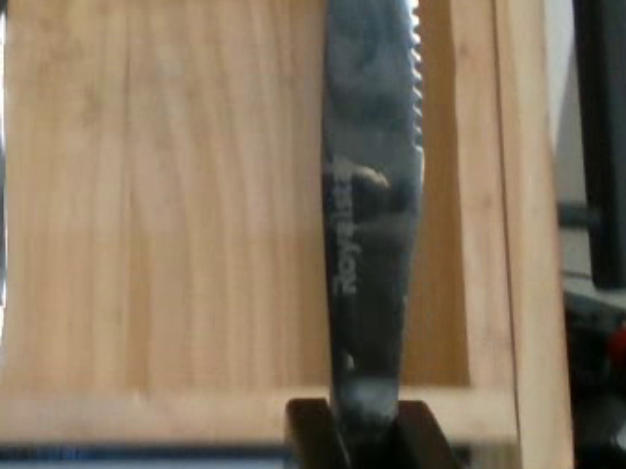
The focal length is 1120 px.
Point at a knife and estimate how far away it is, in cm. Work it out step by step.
Pixel: (371, 152)
Edges: (323, 152), (421, 152)
Size in pixels = 421 - 323 = 98 px
True size ~ 1.4 cm
Depth = focal length * true size / size in pixels = 1120 * 1.4 / 98 = 16.0 cm
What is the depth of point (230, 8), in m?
0.462
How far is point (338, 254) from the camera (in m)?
0.165
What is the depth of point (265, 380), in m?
0.437
